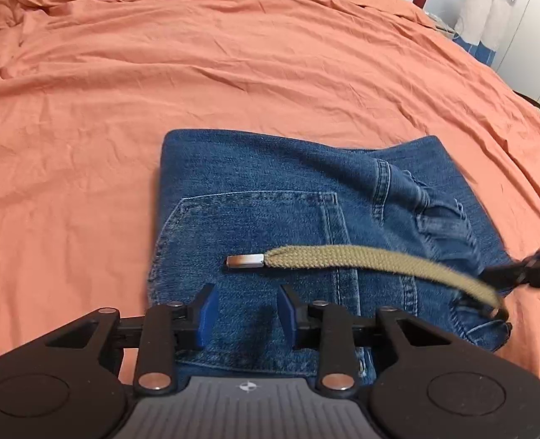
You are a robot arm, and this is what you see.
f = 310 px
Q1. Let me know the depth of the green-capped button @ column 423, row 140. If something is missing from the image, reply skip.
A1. skip

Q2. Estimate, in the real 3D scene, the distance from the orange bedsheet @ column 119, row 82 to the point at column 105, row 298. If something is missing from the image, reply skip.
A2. 30 centimetres

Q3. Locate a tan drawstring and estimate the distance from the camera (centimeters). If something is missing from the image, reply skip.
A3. column 351, row 261, 19 centimetres

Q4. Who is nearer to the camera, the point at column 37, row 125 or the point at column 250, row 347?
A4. the point at column 250, row 347

